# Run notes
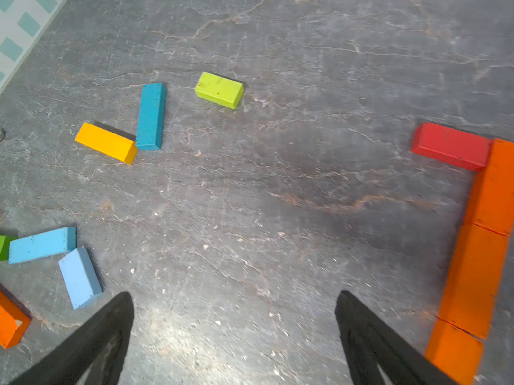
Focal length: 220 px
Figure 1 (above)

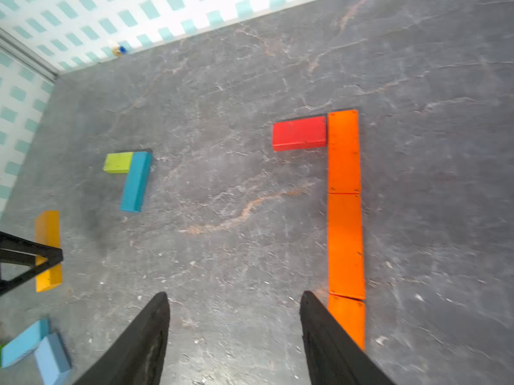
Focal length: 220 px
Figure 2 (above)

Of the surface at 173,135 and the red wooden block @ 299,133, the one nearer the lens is the red wooden block @ 299,133.
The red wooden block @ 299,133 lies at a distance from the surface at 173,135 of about 20.2cm.
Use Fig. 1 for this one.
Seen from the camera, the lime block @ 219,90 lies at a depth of 27.9cm.
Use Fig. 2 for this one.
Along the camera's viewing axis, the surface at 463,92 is 23.6cm out.
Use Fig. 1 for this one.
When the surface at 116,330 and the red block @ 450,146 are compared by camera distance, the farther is the red block @ 450,146.
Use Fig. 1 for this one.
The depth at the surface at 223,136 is 28.1cm.
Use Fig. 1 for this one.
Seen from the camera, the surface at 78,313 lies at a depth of 24.5cm.
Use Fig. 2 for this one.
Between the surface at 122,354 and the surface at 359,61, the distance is 33.4cm.
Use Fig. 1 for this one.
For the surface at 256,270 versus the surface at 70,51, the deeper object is the surface at 70,51.
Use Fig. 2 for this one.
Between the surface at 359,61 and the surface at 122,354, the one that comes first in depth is the surface at 122,354.
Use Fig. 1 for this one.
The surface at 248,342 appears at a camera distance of 22.9cm.
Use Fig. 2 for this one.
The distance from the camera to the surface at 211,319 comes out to 24.4cm.
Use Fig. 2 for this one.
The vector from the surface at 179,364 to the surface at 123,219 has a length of 20.4cm.
